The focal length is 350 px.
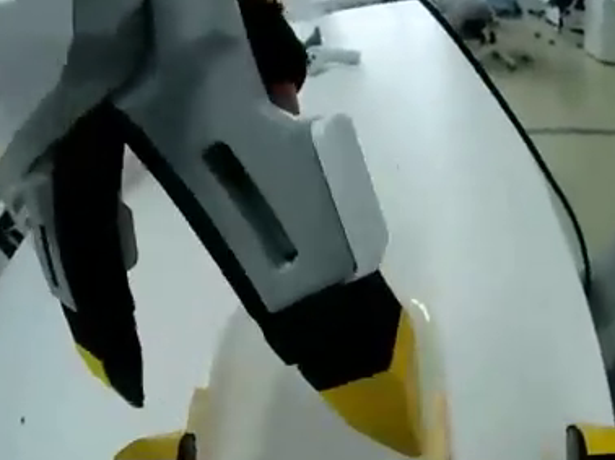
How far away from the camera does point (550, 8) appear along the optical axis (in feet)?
8.862

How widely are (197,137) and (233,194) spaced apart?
0.013 meters

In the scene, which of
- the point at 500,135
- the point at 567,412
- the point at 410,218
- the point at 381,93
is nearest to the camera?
the point at 567,412

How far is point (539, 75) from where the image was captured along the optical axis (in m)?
2.135

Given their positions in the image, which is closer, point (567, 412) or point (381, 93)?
point (567, 412)

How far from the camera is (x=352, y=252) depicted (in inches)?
2.47

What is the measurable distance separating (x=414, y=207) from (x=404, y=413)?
0.811 feet

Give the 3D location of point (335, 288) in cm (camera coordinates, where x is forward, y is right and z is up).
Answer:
(6.7, 0.5, -1.1)

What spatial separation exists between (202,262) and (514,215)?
301mm

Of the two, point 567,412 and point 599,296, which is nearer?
point 567,412

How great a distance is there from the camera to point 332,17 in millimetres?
1353

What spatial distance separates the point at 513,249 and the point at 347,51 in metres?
0.588

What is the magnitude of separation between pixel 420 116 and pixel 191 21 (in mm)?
423

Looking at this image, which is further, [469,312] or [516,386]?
[469,312]

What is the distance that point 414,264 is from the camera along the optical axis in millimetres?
255

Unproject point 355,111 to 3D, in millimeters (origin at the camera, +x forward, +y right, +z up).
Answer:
(488, 64, 177)

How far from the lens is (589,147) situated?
1399 mm

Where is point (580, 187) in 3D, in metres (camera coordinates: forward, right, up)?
(1.236, 1.241, 0.245)

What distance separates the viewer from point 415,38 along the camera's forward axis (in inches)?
29.49

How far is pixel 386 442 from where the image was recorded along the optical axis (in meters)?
0.082

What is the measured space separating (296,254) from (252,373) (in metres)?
0.198

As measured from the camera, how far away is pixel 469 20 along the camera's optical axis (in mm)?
2329

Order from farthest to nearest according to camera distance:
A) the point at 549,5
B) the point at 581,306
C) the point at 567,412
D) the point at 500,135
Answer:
the point at 549,5
the point at 500,135
the point at 581,306
the point at 567,412
